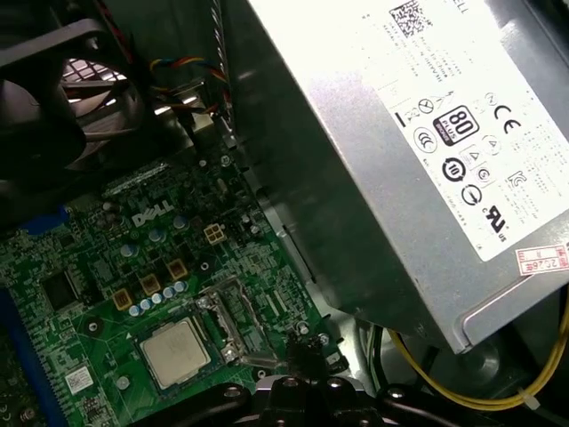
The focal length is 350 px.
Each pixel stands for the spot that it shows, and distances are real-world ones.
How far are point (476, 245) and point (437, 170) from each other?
0.023 metres

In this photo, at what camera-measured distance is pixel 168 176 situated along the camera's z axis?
0.233 metres

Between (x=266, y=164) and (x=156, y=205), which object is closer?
(x=266, y=164)

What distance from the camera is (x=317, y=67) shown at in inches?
3.86

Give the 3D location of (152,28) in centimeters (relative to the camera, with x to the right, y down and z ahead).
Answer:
(-5.6, -8.0, 14.7)

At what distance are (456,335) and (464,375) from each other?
187 millimetres

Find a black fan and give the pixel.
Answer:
[62, 89]

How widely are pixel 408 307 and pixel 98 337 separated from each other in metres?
0.191

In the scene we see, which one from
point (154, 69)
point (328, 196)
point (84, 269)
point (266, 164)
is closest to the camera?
point (328, 196)

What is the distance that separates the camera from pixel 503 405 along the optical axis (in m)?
0.165

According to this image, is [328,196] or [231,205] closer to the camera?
[328,196]

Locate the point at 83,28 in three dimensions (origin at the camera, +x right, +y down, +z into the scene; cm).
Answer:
(-5.4, -5.1, 9.3)

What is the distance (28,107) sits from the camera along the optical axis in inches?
4.63

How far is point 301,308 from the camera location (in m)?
0.226

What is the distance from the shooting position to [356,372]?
230mm

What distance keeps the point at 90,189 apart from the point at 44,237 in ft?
0.226

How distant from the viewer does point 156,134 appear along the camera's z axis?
164 millimetres

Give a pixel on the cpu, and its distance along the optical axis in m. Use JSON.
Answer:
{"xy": [176, 351], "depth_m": 0.209}

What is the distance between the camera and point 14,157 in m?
0.125
